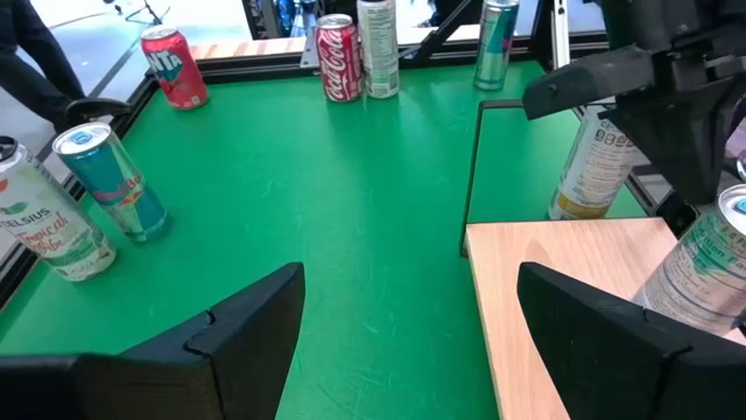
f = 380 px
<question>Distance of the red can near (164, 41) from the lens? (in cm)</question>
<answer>About 57.4 cm.</answer>
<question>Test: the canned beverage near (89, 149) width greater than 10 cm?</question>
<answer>No.</answer>
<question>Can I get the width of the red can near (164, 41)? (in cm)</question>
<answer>About 6.5 cm.</answer>
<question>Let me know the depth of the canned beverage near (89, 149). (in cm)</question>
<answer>About 35.5 cm.</answer>
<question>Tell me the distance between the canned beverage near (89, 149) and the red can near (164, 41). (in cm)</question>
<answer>About 30.3 cm.</answer>
